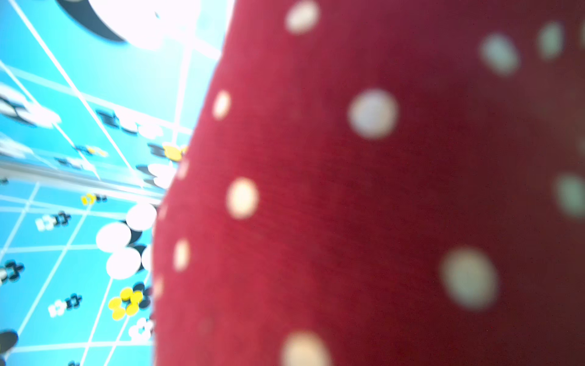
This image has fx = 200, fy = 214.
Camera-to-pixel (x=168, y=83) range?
26.7 centimeters
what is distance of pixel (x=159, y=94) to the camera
28.5 centimeters
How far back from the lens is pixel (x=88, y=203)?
61.3 centimeters
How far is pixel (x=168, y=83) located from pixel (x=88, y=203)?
61.1 centimeters
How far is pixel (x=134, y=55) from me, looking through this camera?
23.5 centimeters
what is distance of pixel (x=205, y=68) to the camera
24.2 centimeters
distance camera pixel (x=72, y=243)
57.4 centimeters
